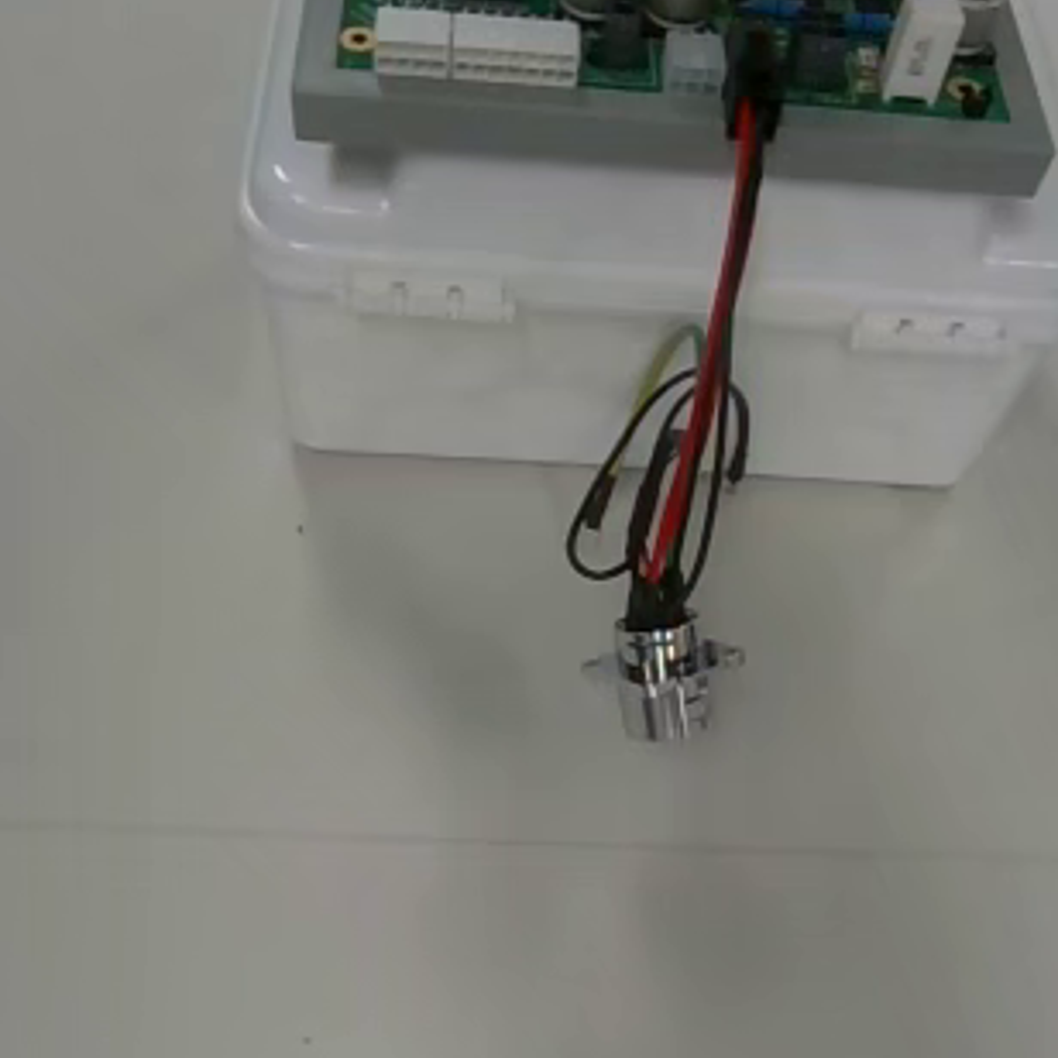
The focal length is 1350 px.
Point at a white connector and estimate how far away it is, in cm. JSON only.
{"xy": [400, 42], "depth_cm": 32.7}
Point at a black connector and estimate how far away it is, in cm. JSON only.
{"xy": [750, 60], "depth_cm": 33.1}
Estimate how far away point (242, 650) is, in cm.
41.3
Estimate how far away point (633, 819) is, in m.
0.400
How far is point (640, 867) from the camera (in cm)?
39.2
